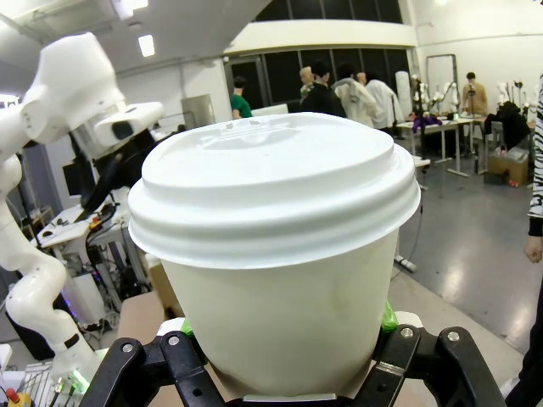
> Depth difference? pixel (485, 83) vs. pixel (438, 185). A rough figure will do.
0.8 metres
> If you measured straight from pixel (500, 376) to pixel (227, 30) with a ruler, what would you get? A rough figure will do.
5.1 metres
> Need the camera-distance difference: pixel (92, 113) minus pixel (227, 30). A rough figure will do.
-3.8 metres
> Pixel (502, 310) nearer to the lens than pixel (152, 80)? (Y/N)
Y
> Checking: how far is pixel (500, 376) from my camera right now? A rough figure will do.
1.1 metres
